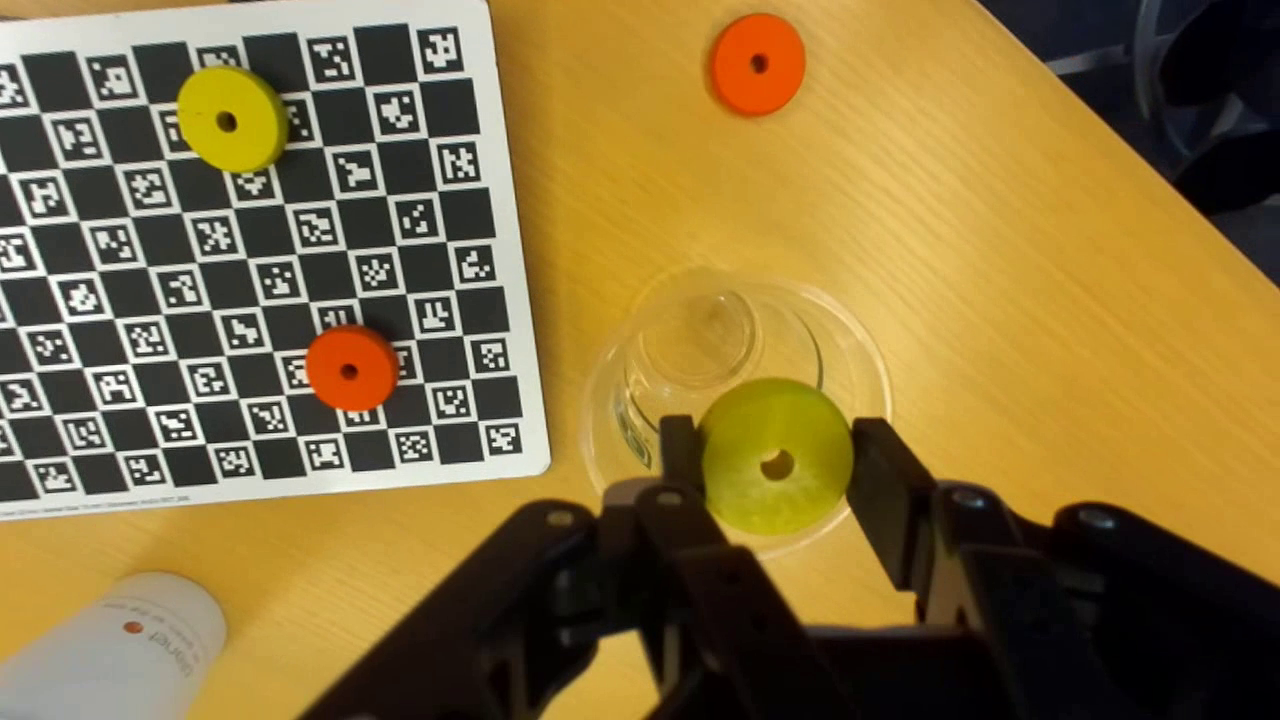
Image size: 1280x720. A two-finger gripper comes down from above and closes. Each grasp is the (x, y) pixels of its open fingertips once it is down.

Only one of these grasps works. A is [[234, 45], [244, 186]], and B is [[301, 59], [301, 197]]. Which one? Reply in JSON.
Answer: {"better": "A", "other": "slips"}

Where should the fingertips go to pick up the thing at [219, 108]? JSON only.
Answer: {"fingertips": [[215, 34], [262, 196]]}

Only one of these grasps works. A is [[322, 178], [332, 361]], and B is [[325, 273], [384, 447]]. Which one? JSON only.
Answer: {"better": "B", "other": "finger_hits_object"}

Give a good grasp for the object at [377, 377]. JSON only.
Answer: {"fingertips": [[297, 318], [412, 407]]}

